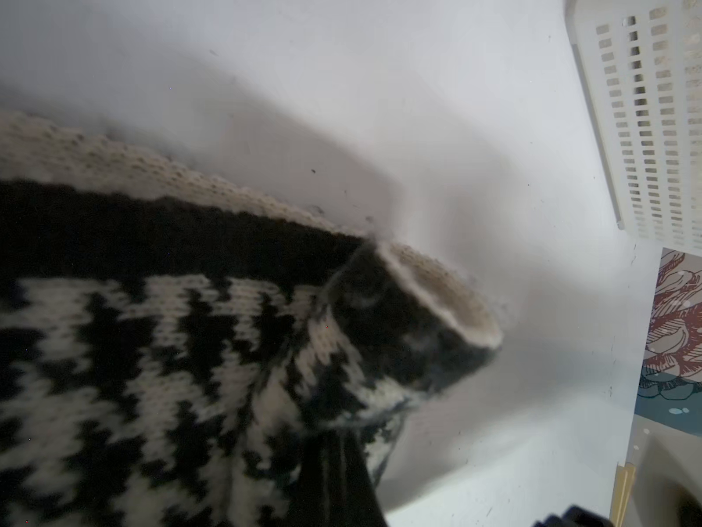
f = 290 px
[request] Pick the nearer of the scarf @ x=138, y=342 and the surface at x=627, y=59. Answer in a sentence.
[reply] The nearer to the camera, of the scarf @ x=138, y=342 and the surface at x=627, y=59, is the scarf @ x=138, y=342.
[request] How long would a straight line from the scarf @ x=138, y=342 to the white basket @ x=663, y=114 be? A rough figure will do. Answer in a sentence.
[reply] A string stretched from the scarf @ x=138, y=342 to the white basket @ x=663, y=114 would measure 0.35 metres.
[request] Guess how far the white basket @ x=663, y=114 is from the lens. A rough figure will do. Tell me briefly.
[reply] The scene depth at the white basket @ x=663, y=114 is 0.24 metres.
[request] Let me know how far beyond the surface at x=191, y=439 the surface at x=395, y=124 sits along the viewing direction. A rough figure will do. Answer in a sentence.
[reply] The depth of the surface at x=395, y=124 minus the depth of the surface at x=191, y=439 comes out to 0.05 metres.
[request] Estimate depth: the surface at x=469, y=251. A rough figure will do. Tell me briefly.
[reply] The surface at x=469, y=251 sits 0.18 metres from the camera.
